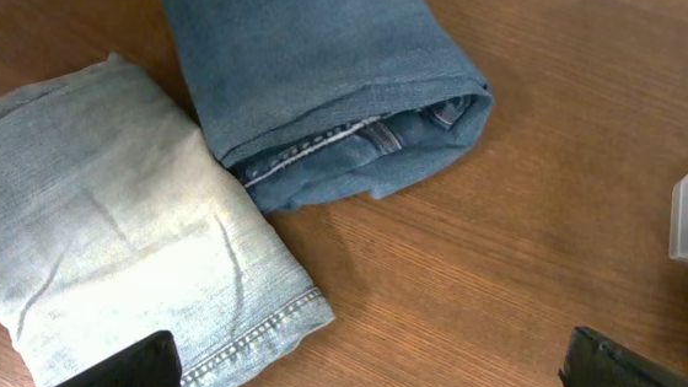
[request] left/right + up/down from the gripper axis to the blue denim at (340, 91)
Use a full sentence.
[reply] To center the blue denim at (340, 91) on the tool axis, the gripper moves 2.1 centimetres left and 2.8 centimetres up.
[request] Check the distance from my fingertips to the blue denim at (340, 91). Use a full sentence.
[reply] The distance from the fingertips to the blue denim at (340, 91) is 19.2 centimetres.
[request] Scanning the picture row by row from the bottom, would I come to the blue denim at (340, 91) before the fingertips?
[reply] No.
